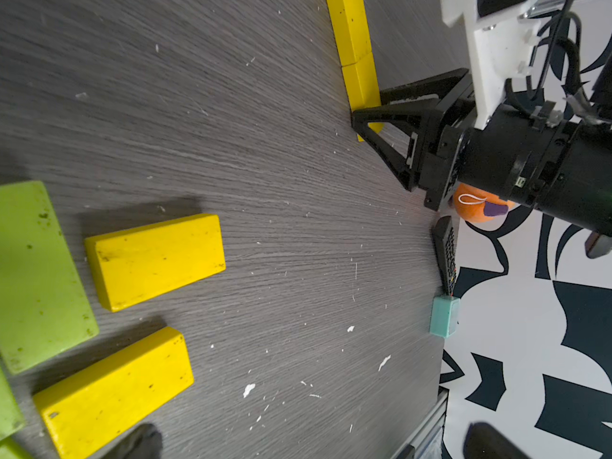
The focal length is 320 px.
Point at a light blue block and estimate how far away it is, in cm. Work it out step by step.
Pixel: (446, 304)
Edges: (442, 336), (447, 295)
Apparent size = sqrt((447 - 442)^2 + (336 - 295)^2) = 41 px
Physical size: about 6.6 cm
Distance = focal length * physical size / apparent size = 320 * 6.6 / 41 = 51.5 cm
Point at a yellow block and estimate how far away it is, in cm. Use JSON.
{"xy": [104, 399], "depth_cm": 13.8}
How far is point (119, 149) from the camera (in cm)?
14.4
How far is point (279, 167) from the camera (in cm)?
22.4
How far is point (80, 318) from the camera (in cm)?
12.8
